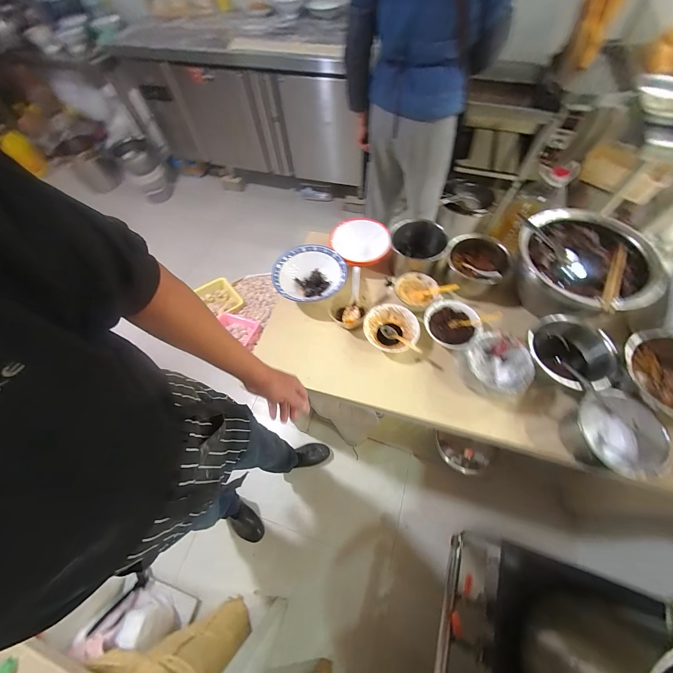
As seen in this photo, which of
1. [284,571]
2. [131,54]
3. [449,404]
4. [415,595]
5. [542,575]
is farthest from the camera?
[131,54]

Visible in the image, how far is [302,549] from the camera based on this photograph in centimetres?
116.9

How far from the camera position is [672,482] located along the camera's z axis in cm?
58.3

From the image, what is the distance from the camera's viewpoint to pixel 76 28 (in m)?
1.576

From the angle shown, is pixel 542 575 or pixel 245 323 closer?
pixel 542 575

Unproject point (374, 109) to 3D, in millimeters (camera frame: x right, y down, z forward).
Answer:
(144, -850, 1076)

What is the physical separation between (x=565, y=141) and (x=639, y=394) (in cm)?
142.4

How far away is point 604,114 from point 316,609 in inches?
107.04

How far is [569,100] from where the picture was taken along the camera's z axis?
1275 mm

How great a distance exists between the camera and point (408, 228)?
857 mm

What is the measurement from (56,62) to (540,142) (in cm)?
264.3

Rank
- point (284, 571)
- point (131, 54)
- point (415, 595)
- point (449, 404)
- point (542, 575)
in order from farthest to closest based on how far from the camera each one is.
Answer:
1. point (131, 54)
2. point (284, 571)
3. point (415, 595)
4. point (542, 575)
5. point (449, 404)

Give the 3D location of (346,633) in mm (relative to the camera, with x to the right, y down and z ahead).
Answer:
(35, 1068, 1034)

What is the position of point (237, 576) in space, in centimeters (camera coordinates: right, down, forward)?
(-38.7, 94.1, 112.7)

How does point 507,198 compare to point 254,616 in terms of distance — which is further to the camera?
point 507,198

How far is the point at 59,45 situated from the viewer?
1.557m

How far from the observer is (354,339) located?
2.392ft

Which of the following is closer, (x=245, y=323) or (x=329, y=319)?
(x=329, y=319)

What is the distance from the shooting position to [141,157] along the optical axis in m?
1.792

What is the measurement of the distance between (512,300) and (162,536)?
3.028 feet

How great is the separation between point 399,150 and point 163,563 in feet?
6.188

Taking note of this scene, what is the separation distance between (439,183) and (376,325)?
3.022ft

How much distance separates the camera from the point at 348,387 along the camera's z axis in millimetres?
679
